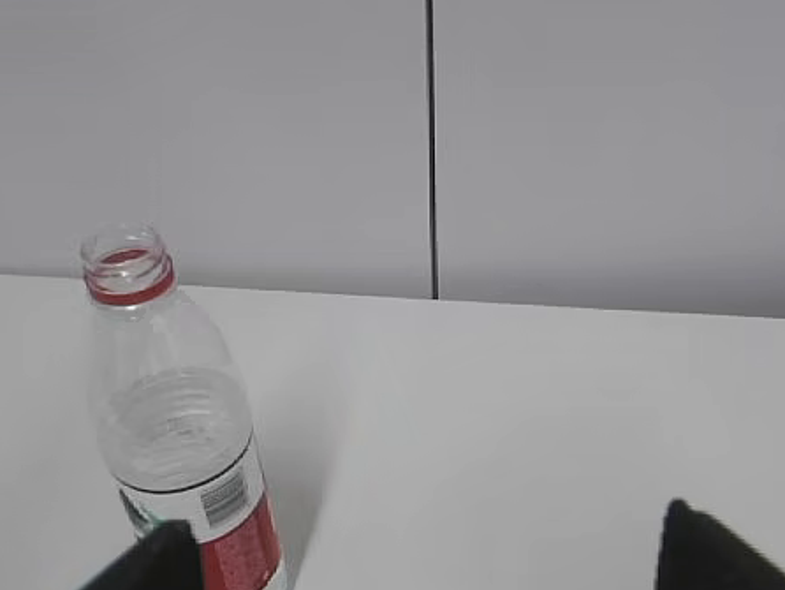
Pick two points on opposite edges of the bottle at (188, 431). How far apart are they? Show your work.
Actual size ≈ 6.1 cm
Edge pixels: (105, 457), (251, 412)
Apparent size = √((251 - 105)² + (457 - 412)²) = 153 px
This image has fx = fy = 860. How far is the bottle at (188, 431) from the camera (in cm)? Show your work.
Depth = focal length · actual size / apparent size = 860 · 6.1 / 153 = 34.3 cm
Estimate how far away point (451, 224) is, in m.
0.641
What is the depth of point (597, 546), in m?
0.486
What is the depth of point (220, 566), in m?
0.395
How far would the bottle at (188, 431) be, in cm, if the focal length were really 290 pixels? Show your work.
Depth = focal length · actual size / apparent size = 290 · 6.1 / 153 = 11.6 cm
